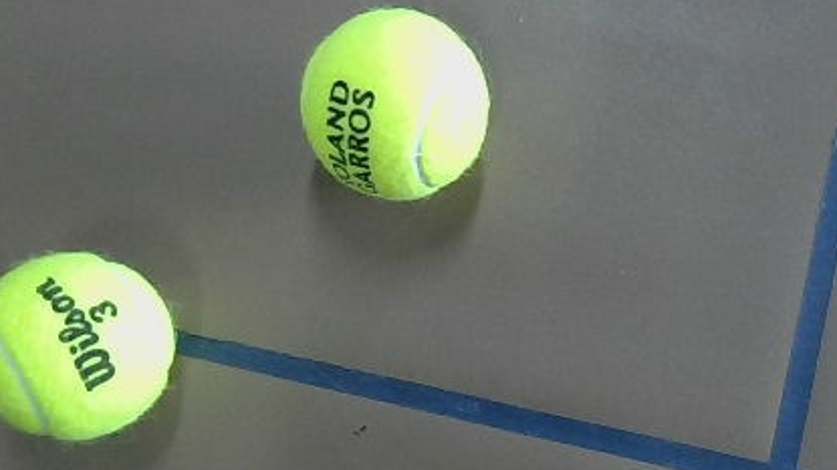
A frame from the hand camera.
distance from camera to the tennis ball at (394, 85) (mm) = 309
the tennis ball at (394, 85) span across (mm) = 64
